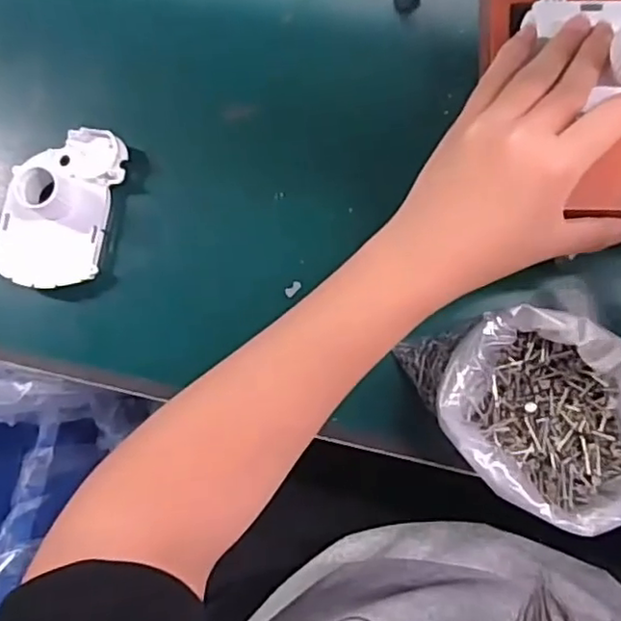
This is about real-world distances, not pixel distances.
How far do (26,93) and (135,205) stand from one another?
11.4cm

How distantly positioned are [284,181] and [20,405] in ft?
0.714

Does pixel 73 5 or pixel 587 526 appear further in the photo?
pixel 73 5

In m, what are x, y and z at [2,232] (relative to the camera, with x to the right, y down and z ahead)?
(-0.193, -0.050, 0.398)

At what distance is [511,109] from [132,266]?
9.50 inches

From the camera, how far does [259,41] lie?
0.407 meters

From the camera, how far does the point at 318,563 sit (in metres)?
0.468

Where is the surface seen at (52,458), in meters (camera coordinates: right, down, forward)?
(-0.218, 0.124, 0.540)

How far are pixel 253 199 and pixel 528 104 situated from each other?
0.175 m

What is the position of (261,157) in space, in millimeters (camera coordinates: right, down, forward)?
(-31, -99, 400)

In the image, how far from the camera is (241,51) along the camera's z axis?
0.409 metres

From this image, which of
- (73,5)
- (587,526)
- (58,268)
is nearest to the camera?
(587,526)

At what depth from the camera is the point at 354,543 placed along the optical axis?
0.479 metres

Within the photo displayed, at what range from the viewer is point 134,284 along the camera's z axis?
397mm

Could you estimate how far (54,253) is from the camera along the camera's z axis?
388mm

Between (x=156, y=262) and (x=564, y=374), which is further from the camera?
(x=156, y=262)

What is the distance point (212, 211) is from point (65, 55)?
154 mm

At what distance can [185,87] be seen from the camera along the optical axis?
0.412 meters

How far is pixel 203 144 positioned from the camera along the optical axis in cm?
40.3

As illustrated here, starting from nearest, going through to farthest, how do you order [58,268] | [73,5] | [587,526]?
[587,526], [58,268], [73,5]

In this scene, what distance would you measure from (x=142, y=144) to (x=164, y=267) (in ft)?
0.266

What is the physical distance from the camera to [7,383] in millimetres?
391

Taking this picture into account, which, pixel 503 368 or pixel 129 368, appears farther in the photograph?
pixel 129 368
